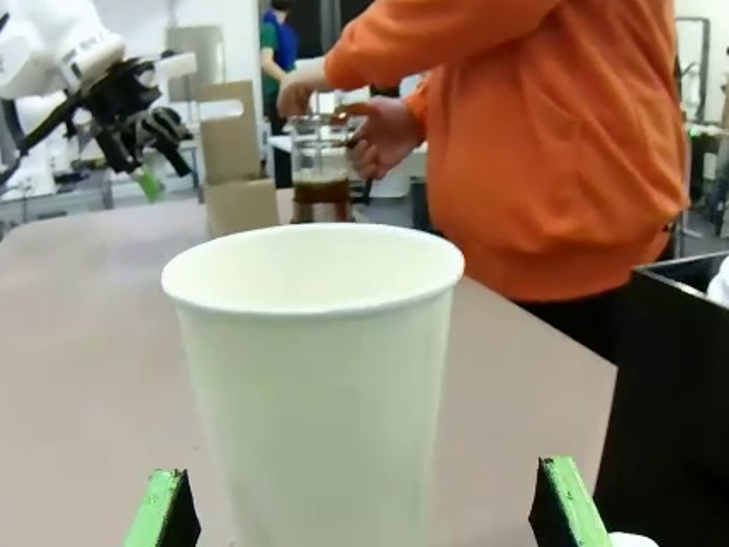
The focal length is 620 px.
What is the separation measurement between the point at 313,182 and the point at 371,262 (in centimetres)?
69.7

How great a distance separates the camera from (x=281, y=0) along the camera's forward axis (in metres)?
4.447

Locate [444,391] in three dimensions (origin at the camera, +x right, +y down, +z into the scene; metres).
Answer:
(0.058, 0.084, 0.435)

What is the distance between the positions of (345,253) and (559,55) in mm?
509

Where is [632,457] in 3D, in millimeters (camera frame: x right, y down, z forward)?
(121, 80, 249)

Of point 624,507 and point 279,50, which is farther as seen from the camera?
point 279,50

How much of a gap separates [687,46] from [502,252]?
24.618 ft

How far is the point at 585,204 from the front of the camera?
24.78 inches

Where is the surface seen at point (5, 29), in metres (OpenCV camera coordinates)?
(-0.471, -0.337, 0.685)

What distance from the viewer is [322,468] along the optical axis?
0.515 ft

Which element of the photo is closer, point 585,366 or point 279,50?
point 585,366

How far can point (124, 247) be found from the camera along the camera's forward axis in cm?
84.1

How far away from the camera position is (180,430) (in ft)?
1.274

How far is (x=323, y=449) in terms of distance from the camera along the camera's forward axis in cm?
15.5

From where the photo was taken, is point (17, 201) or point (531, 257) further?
point (17, 201)

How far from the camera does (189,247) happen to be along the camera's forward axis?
83.1 cm

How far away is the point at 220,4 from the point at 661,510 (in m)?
6.754

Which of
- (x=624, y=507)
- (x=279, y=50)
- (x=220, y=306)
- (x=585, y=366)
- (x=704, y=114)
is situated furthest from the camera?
(x=704, y=114)

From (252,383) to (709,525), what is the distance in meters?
0.191

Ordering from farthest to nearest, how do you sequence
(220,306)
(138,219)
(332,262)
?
(138,219) → (332,262) → (220,306)

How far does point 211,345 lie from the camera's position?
152 millimetres

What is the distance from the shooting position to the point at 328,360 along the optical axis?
0.145 metres

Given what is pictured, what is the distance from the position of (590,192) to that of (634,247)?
0.088 meters
